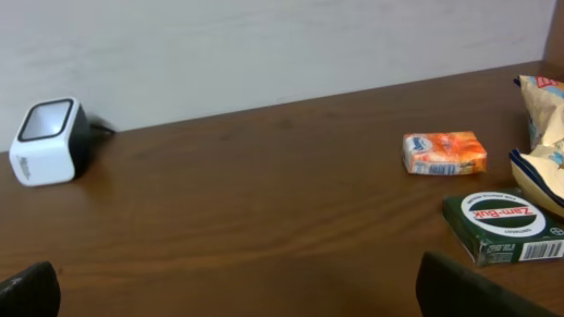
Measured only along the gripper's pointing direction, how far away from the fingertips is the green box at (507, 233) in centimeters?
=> 16.1 cm
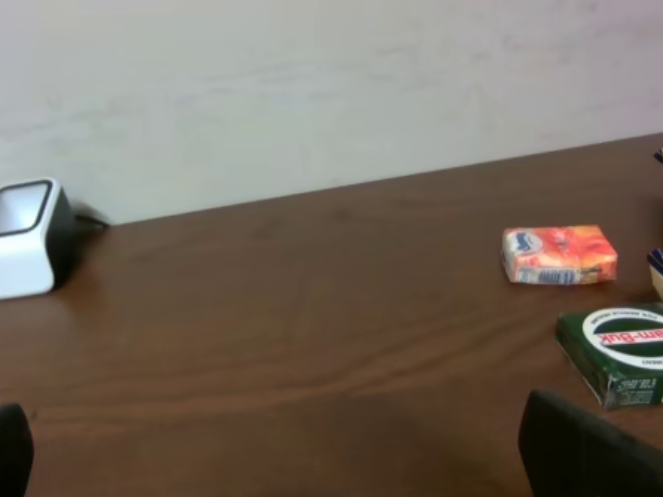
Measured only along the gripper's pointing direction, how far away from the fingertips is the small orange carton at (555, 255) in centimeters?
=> 28.5 cm
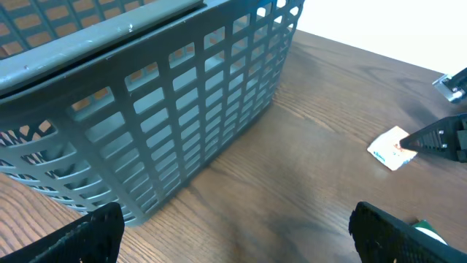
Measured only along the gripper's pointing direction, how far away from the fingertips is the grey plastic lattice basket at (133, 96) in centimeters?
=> 8.8 cm
